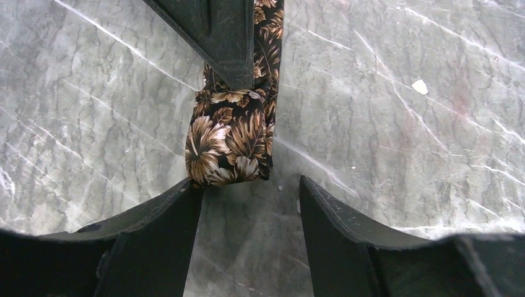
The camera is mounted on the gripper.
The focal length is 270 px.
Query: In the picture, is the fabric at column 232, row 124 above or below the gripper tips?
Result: Above.
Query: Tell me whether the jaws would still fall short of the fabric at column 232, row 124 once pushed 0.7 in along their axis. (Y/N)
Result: N.
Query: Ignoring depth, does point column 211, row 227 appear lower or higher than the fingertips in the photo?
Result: Lower.
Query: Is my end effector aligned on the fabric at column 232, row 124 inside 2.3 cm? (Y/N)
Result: N.
